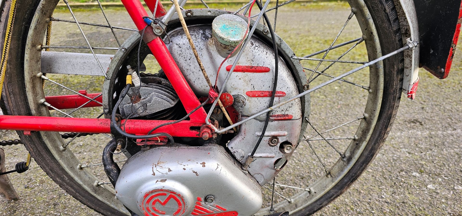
1. Longest side of the red painted fin near (248, 69) — how long?
~70 millimeters
2. how wide the red painted fin near (248, 69) is?
~11 millimeters
3. Edge to edge, how wide is the round metal cap?
~52 millimeters
